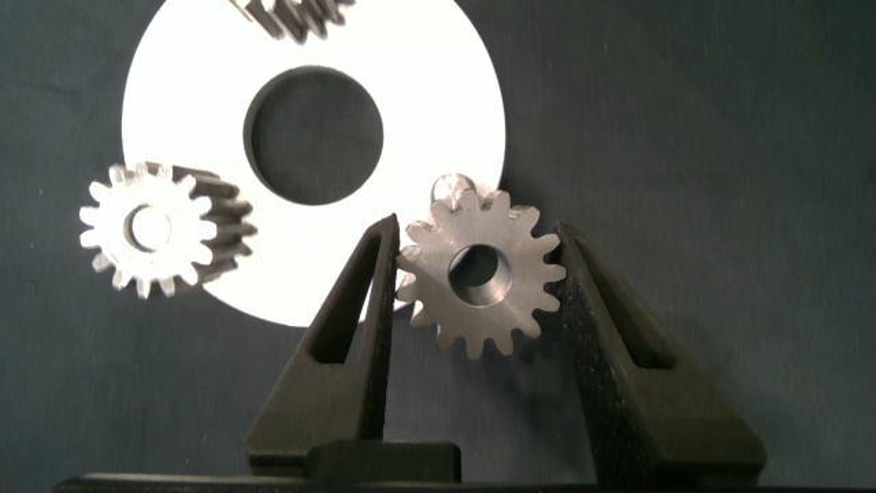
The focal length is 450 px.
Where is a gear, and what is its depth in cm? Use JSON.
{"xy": [169, 232], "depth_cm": 14.0}
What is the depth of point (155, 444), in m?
0.175
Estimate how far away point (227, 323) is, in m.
0.172
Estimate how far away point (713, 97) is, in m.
0.170
